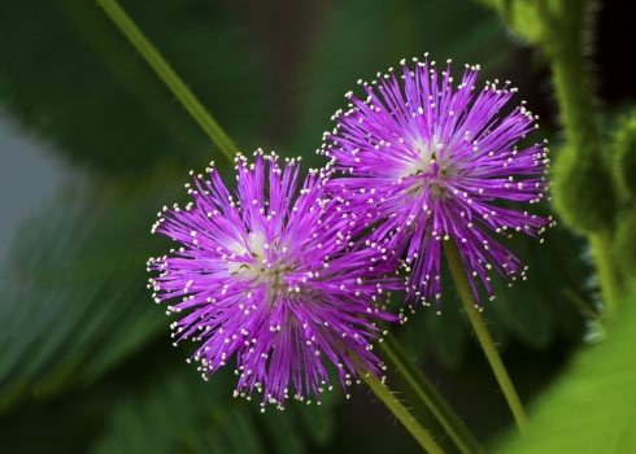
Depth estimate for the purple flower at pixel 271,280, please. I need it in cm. About 9 centimeters from the camera.
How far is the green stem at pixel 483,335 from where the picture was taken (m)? 0.08 meters, roughly.
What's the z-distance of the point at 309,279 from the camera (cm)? It's about 8 centimeters away.
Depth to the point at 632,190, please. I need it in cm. I'd say 9 centimeters.
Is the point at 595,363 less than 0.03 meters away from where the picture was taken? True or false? false
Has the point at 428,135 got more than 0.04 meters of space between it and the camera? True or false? true
